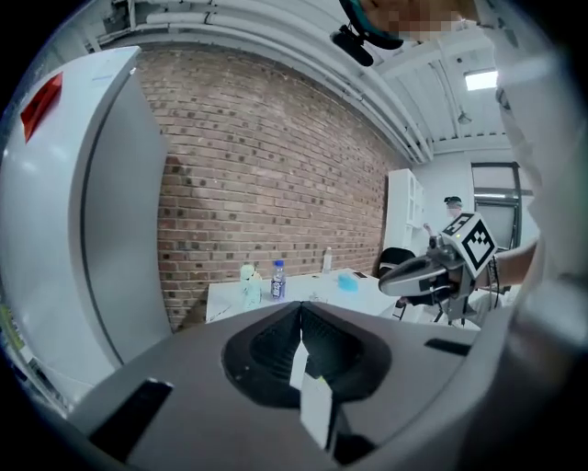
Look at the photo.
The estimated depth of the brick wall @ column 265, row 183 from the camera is 84.6 centimeters.
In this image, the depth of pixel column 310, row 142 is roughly 96.8 centimeters.
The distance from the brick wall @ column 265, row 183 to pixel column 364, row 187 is 107.1 centimeters.
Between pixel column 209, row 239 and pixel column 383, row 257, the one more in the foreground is pixel column 209, row 239.
